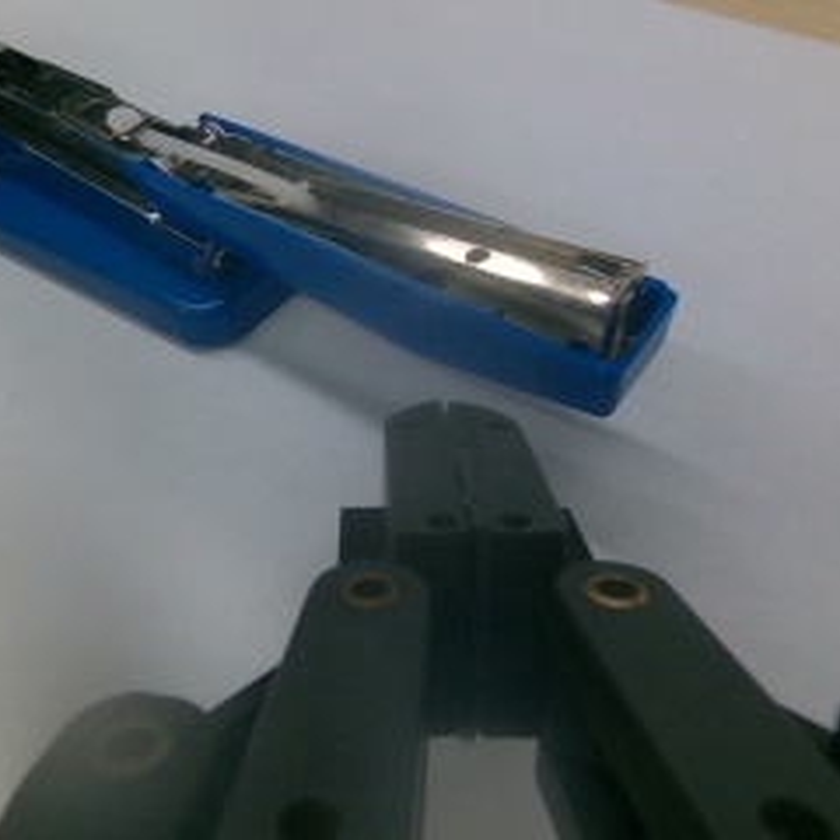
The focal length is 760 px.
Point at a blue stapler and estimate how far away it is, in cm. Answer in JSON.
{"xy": [190, 218], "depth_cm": 16.1}
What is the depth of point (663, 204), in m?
0.196
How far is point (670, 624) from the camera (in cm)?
6.2
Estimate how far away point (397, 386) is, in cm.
16.1
